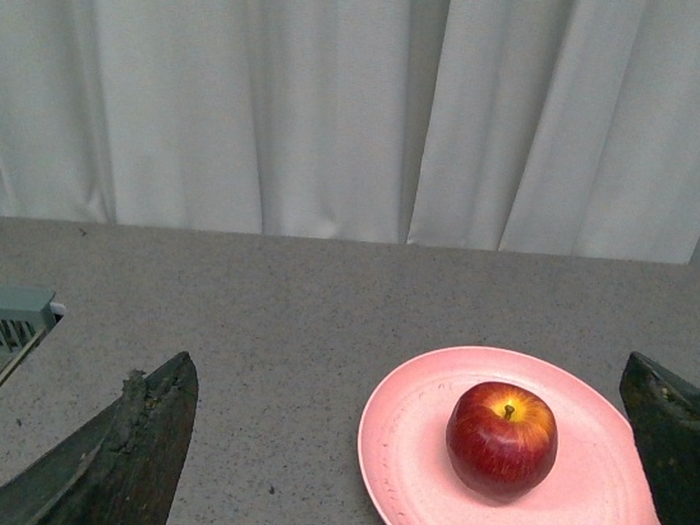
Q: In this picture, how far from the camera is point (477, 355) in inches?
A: 19.2
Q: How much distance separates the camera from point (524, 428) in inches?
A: 13.7
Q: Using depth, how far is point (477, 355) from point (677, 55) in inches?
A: 16.2
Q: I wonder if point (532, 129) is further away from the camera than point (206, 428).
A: Yes
